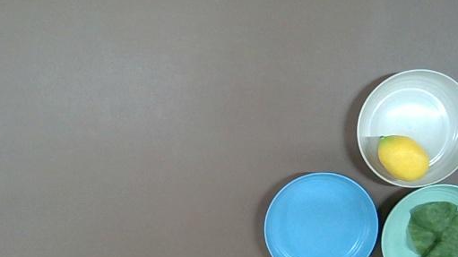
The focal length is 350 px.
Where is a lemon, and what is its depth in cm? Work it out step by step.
Pixel: (405, 159)
Opposite edges: (403, 136), (403, 180)
Apparent span = 180 − 136 = 44 px
Actual span ≈ 7.1 cm
Distance from the camera = focal length × actual span / apparent span = 350 × 7.1 / 44 = 56.5 cm
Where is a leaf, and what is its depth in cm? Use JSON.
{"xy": [436, 227], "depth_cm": 61.1}
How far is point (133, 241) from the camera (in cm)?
64.2
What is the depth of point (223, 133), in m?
0.61
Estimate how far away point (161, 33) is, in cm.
59.6
